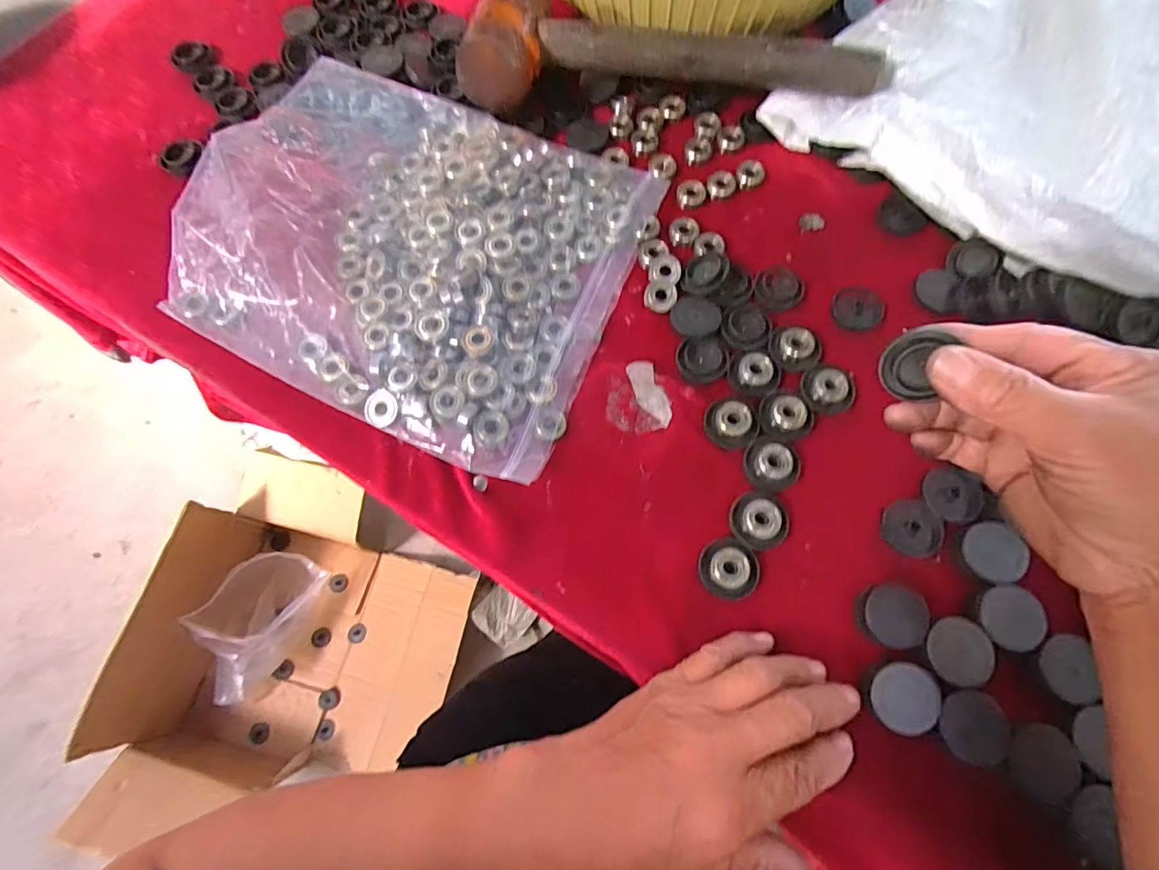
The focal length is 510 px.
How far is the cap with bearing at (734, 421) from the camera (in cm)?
31.4
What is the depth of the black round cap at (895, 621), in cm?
27.8
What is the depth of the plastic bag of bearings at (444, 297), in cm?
34.5
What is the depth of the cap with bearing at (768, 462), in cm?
30.8
